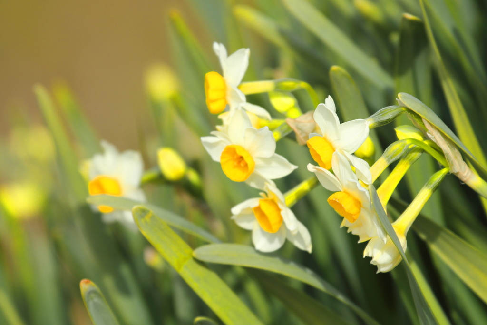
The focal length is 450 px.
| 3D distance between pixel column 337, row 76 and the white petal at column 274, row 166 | 4.5 cm |
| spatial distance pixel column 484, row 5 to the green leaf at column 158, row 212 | 20.8 cm |
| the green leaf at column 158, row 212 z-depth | 19.5 cm |
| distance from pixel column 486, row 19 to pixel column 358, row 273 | 15.6 cm |
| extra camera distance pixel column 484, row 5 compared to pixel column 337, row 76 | 7.3 cm |
